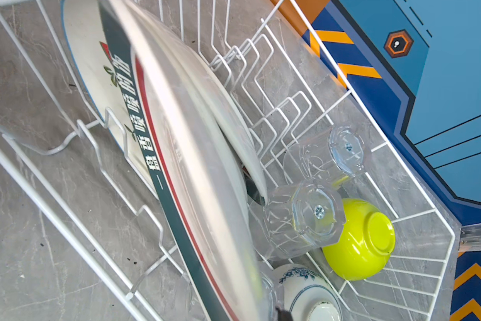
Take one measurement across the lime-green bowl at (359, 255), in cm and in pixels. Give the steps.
True span ≈ 9.8 cm
Edge pixels: (345, 278), (375, 207)
Span in the image = √((375 − 345)² + (278 − 207)²) = 77 px
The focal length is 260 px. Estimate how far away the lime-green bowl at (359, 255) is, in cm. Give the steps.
Depth = focal length × true span / span in the image = 260 × 9.8 / 77 = 33.1 cm
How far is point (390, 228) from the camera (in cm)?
35.2
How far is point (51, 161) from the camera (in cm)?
26.1
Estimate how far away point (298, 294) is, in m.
0.272
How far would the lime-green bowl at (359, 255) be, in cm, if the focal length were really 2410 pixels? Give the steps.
Depth = focal length × true span / span in the image = 2410 × 9.8 / 77 = 306.7 cm
